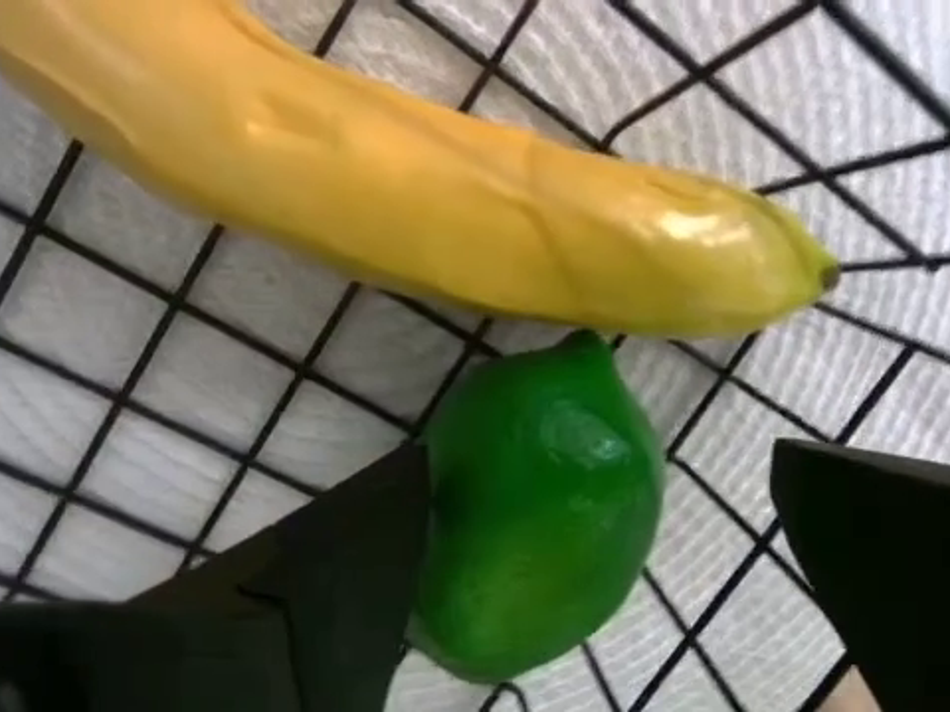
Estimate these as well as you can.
Which side of the yellow banana, left or right as the camera sees it, would you poke so that it slides closer to the green lime?
=> Left.
Which direction, right or left from the camera's perspective, does the yellow banana travel if someone pushes it directly away from the green lime?
=> Left.
If the items were listed from top to bottom as they appear in the image, would the yellow banana come before the green lime?
=> Yes.
